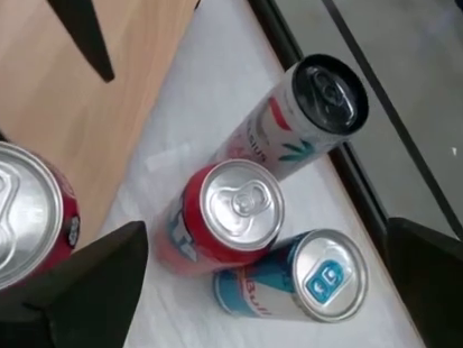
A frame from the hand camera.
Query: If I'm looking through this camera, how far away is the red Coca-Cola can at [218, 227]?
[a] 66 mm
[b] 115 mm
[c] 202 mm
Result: c
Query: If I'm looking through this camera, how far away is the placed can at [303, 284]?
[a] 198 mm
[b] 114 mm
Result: a
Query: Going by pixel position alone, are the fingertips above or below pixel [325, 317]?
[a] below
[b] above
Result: b
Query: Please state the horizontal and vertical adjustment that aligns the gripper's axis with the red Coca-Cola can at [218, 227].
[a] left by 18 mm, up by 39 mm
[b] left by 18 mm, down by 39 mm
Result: b
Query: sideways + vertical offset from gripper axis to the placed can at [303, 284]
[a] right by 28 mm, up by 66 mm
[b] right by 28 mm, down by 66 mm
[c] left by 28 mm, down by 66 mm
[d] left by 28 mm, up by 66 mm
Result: b
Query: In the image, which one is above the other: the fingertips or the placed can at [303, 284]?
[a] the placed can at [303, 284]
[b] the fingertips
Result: b
